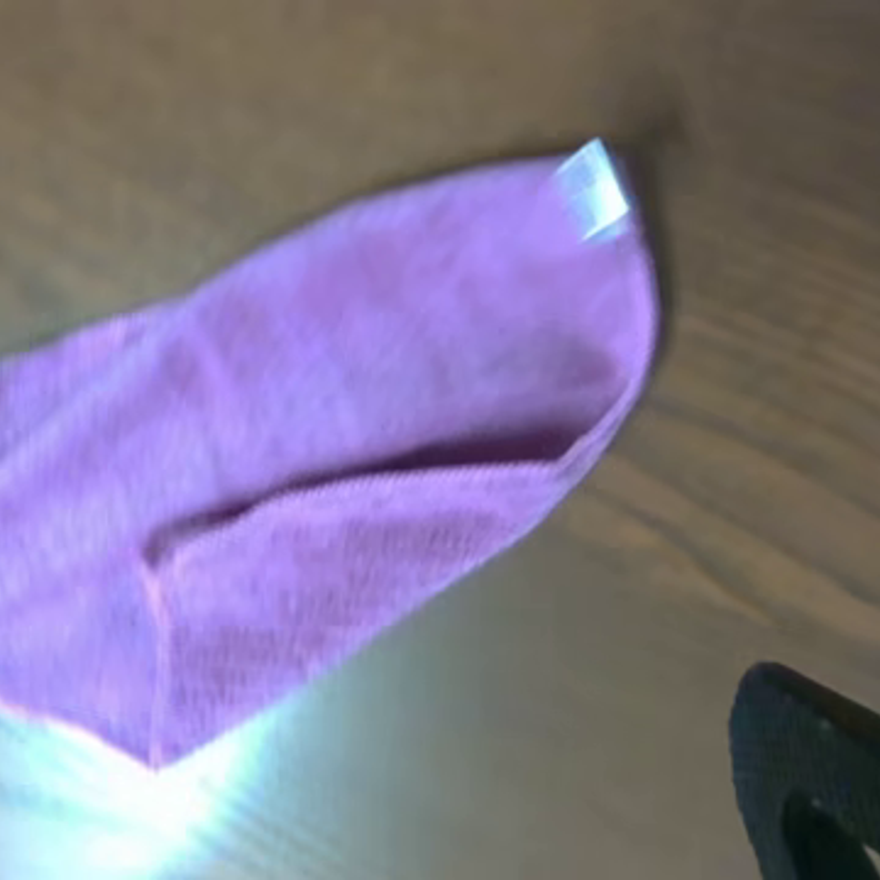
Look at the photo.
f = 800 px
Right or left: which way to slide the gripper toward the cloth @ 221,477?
Left.
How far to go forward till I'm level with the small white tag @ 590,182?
Around 19.3cm.
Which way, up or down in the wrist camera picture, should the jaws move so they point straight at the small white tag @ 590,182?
Up.
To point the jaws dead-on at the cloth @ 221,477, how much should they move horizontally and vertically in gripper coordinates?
Left 4.3cm / down 6.4cm.
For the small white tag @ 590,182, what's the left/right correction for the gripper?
Right 8.0cm.
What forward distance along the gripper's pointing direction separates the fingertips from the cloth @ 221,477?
Around 18.8cm.
